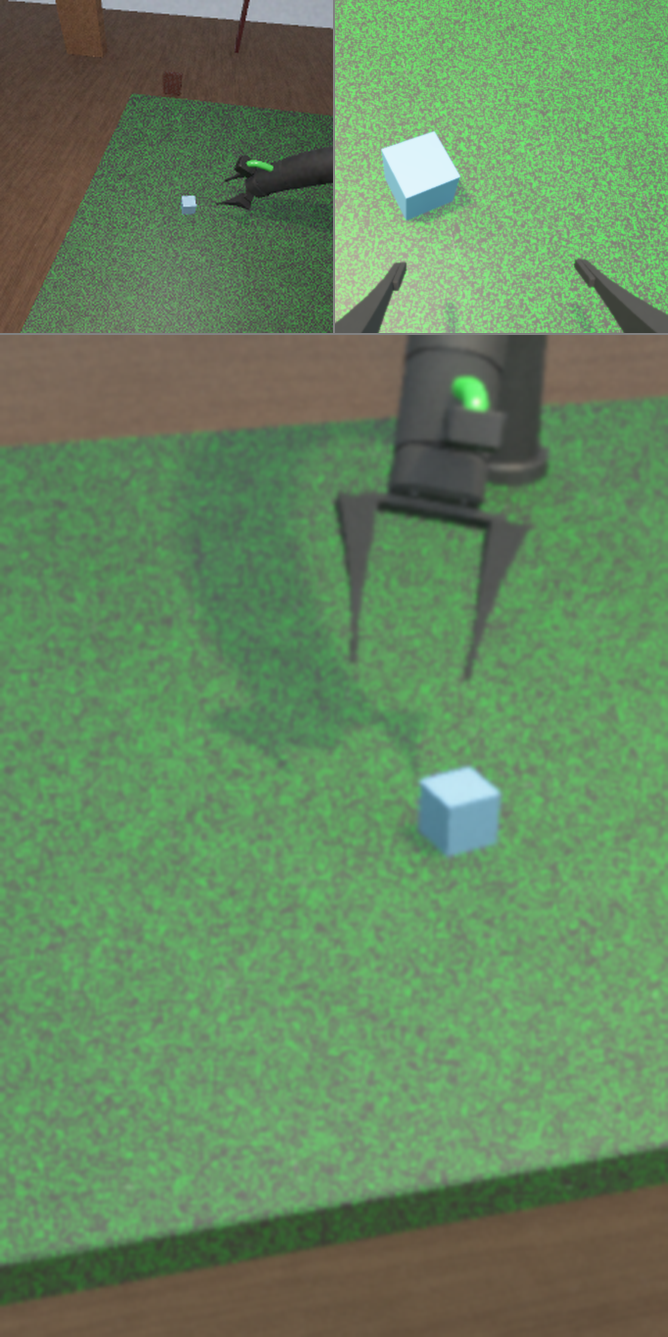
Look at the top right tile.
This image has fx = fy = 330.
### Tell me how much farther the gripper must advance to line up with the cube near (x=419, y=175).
7.3 cm

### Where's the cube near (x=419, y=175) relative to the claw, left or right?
left

